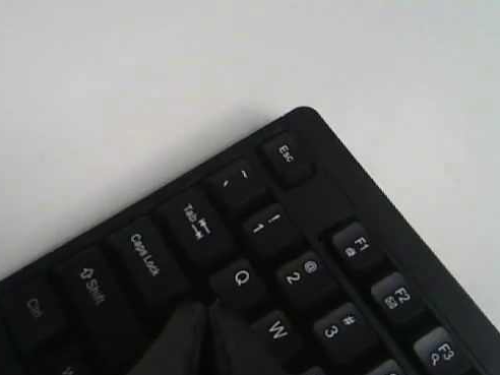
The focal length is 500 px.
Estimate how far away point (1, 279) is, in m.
0.175
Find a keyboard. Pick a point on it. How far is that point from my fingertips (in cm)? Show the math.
Where the fingertips would meet: pixel (206, 364), depth ≈ 12.0 cm
Keyboard: pixel (277, 229), depth ≈ 15.9 cm
Ahead = object depth - fingertip depth = 15.9 - 12.0 = 3.9 cm
Right of the fingertips ≈ 2.3 cm
Down from the fingertips ≈ -3.2 cm
Total distance = sqrt(ahead^2 + right^2 + down^2) = sqrt(3.9^2 + 2.3^2 + (-3.2)^2) = 5.5 cm
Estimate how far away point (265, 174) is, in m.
0.167
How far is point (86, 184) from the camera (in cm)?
18.7
